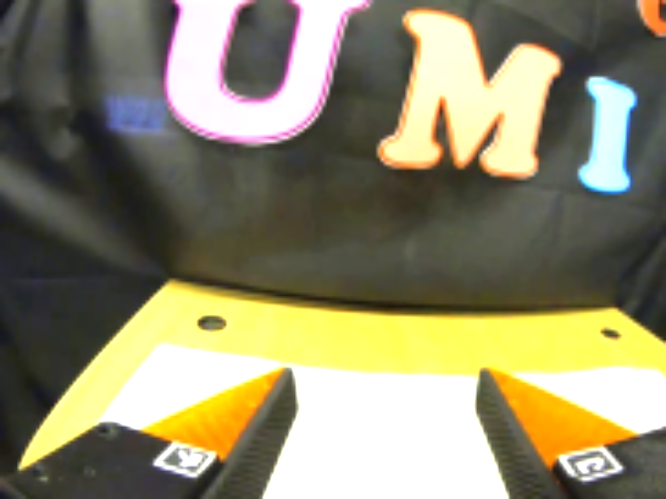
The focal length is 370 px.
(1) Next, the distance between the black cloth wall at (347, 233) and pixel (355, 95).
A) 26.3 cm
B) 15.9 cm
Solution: A)
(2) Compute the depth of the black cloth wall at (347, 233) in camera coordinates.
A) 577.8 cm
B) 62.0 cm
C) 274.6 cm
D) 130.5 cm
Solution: B)
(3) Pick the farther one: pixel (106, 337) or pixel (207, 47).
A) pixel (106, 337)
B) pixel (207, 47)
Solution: A)
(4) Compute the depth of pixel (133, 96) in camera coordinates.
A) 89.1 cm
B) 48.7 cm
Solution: B)
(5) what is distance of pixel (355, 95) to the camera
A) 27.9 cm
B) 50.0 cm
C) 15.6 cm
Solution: B)
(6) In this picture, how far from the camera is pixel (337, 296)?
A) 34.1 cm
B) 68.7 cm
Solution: B)
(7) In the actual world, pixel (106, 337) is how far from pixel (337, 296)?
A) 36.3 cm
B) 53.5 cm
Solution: B)
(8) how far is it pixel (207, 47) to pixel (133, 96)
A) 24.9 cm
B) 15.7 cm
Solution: B)
